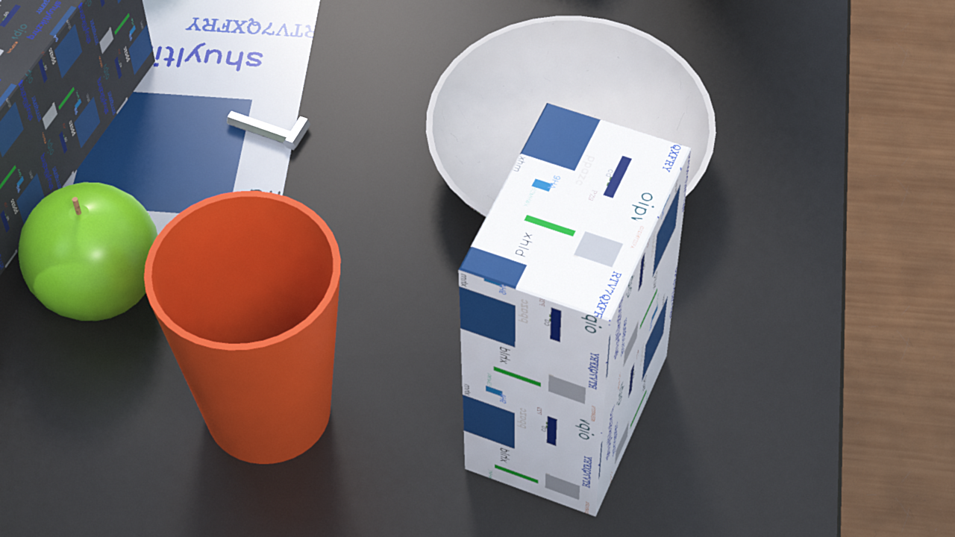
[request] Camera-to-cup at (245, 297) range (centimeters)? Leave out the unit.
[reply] 89.6
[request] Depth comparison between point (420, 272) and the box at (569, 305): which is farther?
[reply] point (420, 272)
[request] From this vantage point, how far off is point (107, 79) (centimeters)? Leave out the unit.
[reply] 99.7
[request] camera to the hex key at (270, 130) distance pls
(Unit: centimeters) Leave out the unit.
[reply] 100.5
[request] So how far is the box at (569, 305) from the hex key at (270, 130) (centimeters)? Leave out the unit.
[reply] 29.2
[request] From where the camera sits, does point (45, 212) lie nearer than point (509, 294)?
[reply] No.
